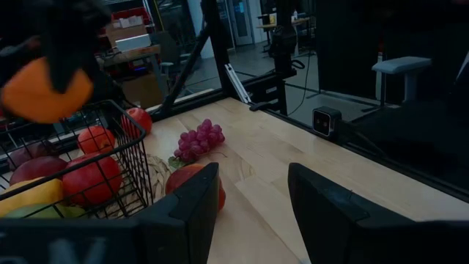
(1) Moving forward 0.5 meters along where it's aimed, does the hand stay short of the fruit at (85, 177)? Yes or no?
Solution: No.
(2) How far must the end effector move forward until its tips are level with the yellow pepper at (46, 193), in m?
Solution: That'd be 0.186 meters.
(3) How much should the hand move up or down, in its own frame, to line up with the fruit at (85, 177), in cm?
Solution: You'd move 12.6 centimeters down.
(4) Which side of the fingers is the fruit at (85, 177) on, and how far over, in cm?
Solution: Probably 23.8 centimeters left.
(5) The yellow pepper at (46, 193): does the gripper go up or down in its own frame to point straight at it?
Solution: Move down.
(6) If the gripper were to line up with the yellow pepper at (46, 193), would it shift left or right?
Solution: Left, judging by the image.
